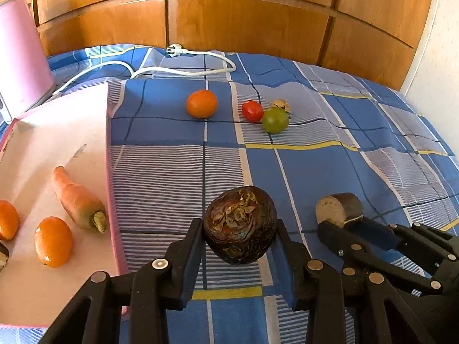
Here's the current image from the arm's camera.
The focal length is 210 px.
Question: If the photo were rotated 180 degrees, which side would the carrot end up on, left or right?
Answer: right

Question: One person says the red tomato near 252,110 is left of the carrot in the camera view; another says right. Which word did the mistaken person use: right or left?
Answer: left

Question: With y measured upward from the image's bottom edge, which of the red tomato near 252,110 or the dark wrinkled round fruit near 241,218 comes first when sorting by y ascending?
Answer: the dark wrinkled round fruit

